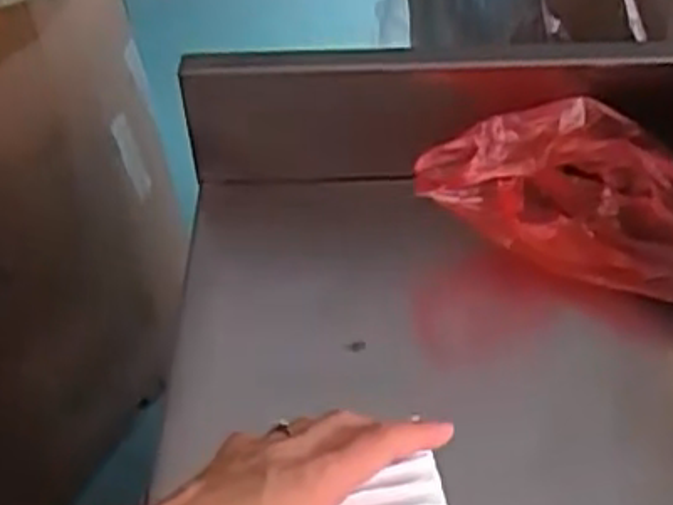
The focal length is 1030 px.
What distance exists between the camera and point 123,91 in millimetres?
1443

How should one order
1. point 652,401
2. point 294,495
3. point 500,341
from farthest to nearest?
point 500,341, point 652,401, point 294,495

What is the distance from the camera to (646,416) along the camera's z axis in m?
0.685

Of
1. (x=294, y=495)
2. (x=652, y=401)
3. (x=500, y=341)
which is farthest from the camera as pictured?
(x=500, y=341)

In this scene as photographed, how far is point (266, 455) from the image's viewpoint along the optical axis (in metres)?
0.477

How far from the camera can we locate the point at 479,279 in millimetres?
777

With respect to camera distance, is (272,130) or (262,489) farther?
(272,130)

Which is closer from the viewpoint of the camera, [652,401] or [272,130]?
[652,401]

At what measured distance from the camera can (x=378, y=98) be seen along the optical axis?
798 mm

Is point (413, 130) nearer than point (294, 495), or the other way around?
point (294, 495)

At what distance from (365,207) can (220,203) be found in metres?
0.118

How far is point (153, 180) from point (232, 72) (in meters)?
0.807

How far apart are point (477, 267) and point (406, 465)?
0.300 meters

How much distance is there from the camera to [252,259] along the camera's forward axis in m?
0.837

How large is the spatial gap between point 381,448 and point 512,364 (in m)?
0.308

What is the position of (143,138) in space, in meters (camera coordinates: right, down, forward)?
(-0.269, -0.160, 1.516)

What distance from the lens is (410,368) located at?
27.94 inches

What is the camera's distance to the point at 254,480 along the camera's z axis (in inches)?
17.99

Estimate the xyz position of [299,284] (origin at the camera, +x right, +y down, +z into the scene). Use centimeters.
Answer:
(-2.7, 2.6, 83.1)

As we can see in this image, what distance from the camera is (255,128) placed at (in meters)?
0.829

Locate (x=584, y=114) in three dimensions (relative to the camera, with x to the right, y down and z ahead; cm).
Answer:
(17.8, -9.8, 72.3)

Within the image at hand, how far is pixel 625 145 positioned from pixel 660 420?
20.0 centimetres

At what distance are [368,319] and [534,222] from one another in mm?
164
